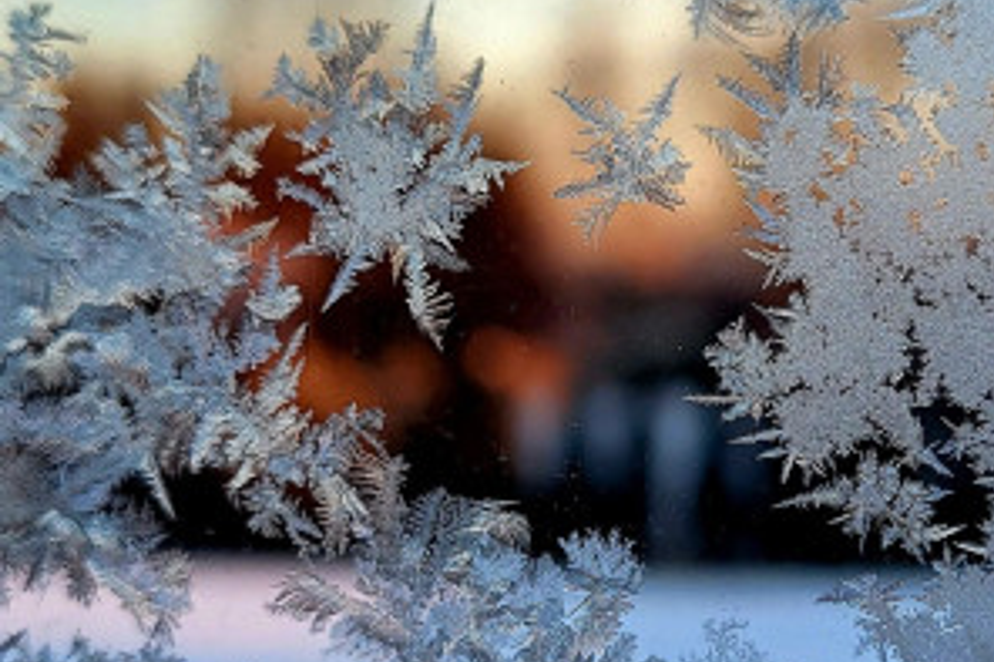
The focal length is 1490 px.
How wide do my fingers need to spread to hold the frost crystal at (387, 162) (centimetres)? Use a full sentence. To grasp the frost crystal at (387, 162), the gripper must open about 1.5 cm.
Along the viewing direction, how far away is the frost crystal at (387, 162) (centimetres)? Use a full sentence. The frost crystal at (387, 162) has a depth from the camera of 10.9 cm.
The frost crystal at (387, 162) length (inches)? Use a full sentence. The longest side of the frost crystal at (387, 162) is approximately 0.9 in.
